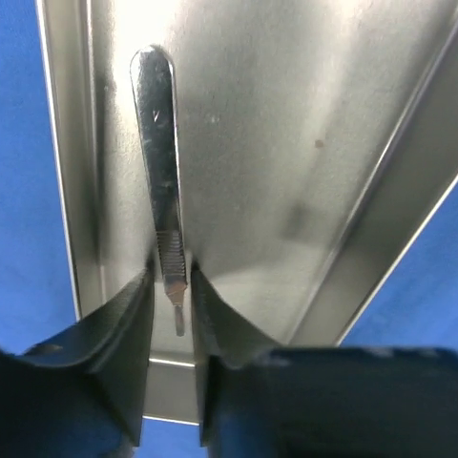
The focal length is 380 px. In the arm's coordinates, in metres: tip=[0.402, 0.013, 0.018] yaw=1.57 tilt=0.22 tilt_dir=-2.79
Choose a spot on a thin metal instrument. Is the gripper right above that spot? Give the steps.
Thin metal instrument: pixel (153, 81)
Where the gripper would land: (173, 276)
Offset right in the image ≈ -0.004 m
Offset up in the image ≈ 0.075 m
Image right, in the arm's axes = (cos(yaw), sin(yaw)) = (cos(1.57), sin(1.57)) = (0.001, 1.000)
Image up, in the arm's axes = (-sin(yaw), cos(yaw)) = (-1.000, 0.001)
Move = offset right × image right + offset up × image up = -0.004 × (0.001, 1.000) + 0.075 × (-1.000, 0.001) = (-0.075, -0.004) m
New position = tip + move = (0.402, 0.013) + (-0.075, -0.004) = (0.327, 0.009) m
Length of the move = √((-0.075)² + (-0.004)²) = 0.075 m
Lined up (within 0.02 m)? 0.075 ≥ 0.02, so no
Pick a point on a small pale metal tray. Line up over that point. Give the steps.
Small pale metal tray: pixel (333, 118)
Where the gripper would land: (173, 276)
Offset right in the image ≈ 0.046 m
Offset up in the image ≈ 0.066 m
Image right, in the arm's axes = (cos(yaw), sin(yaw)) = (cos(1.57), sin(1.57)) = (0.001, 1.000)
Image up, in the arm's axes = (-sin(yaw), cos(yaw)) = (-1.000, 0.001)
Move = offset right × image right + offset up × image up = 0.046 × (0.001, 1.000) + 0.066 × (-1.000, 0.001) = (-0.066, 0.046) m
New position = tip + move = (0.402, 0.013) + (-0.066, 0.046) = (0.336, 0.059) m
Length of the move = √((-0.066)² + 0.046²) = 0.080 m
Lined up already (within 0.02 m)? 0.080 ≥ 0.02, so no
